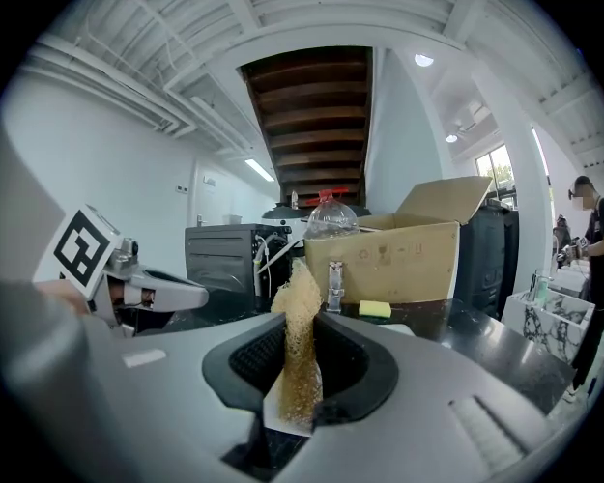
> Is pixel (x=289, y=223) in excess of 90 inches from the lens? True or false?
false
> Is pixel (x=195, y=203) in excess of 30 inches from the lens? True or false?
true
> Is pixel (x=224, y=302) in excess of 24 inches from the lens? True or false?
false
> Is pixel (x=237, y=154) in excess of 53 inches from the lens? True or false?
true
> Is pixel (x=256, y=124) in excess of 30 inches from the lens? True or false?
true
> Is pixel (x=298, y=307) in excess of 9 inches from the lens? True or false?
false
